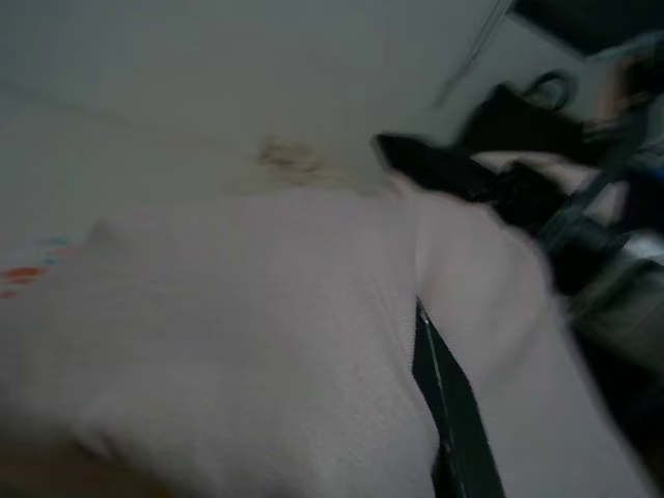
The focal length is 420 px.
Work out how far pixel (504, 37) is from the camera's viewpoint. Use cm. A rough figure will do.
around 105cm

Work out how far pixel (508, 341) is from the camera's viewpoint. Use cm. A rough figure will do.
around 11cm

Between pixel (293, 21) and pixel (354, 360), which is nearer the lens?
pixel (354, 360)

Need depth of pixel (516, 446) from the camera. Use cm. A rough figure will do.
around 9cm

Which one's nearer, pixel (537, 113) or pixel (284, 216)?
pixel (284, 216)

